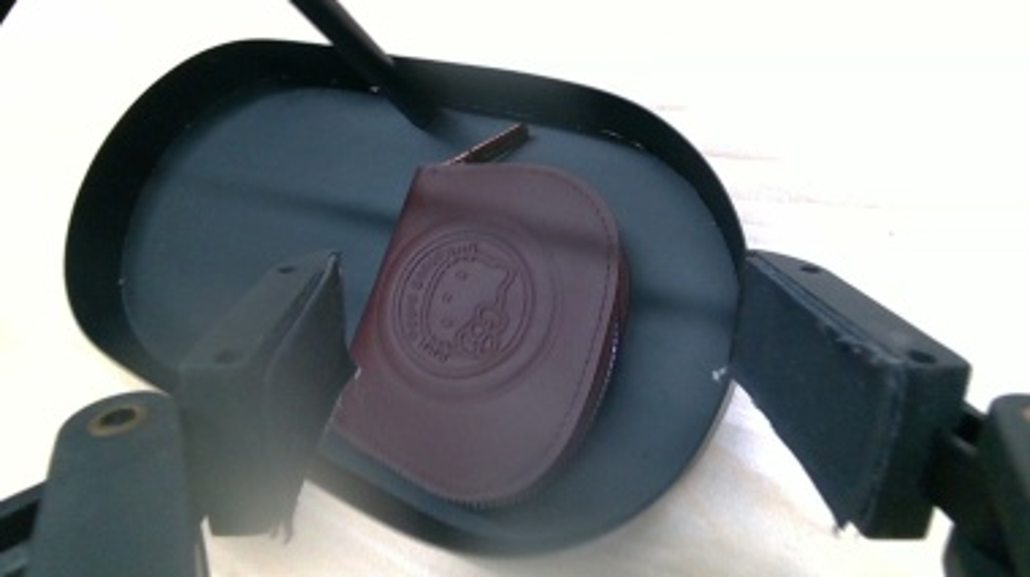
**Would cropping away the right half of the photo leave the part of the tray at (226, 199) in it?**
Yes

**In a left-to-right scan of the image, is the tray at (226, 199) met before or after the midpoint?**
Before

